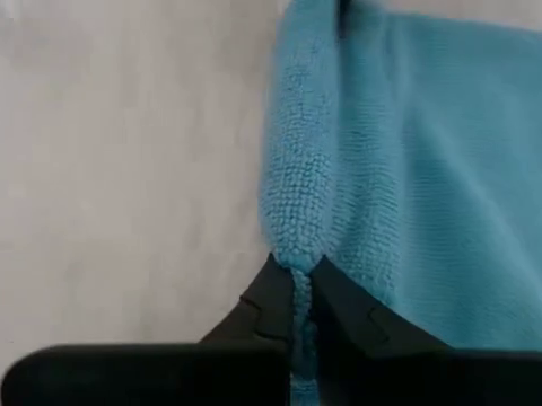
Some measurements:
**Is the separation between the surface at (280, 268) and the camera under 5.3 centimeters?
(A) No (B) Yes**
A

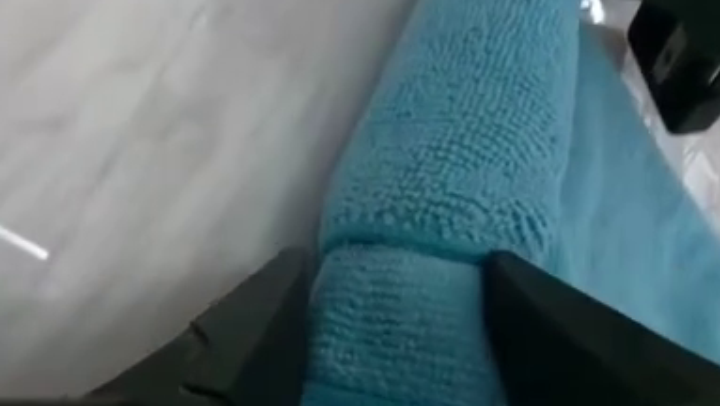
**Is the separation between the surface at (369, 89) and the camera under 7 centimeters?
(A) No (B) Yes**
A

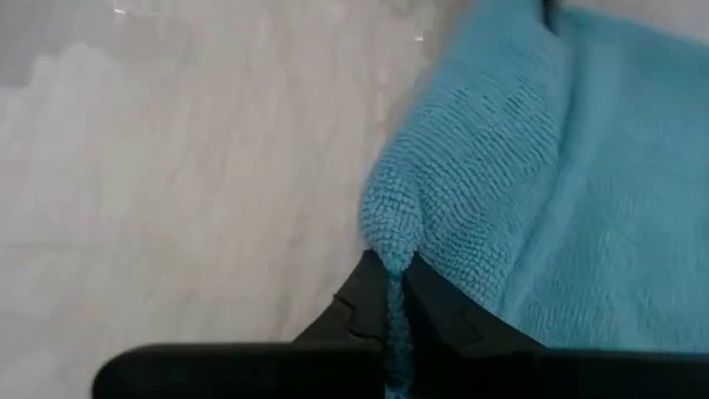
**Is the separation between the surface at (256, 321) and the camera under 9 centimeters?
(A) No (B) Yes**
A

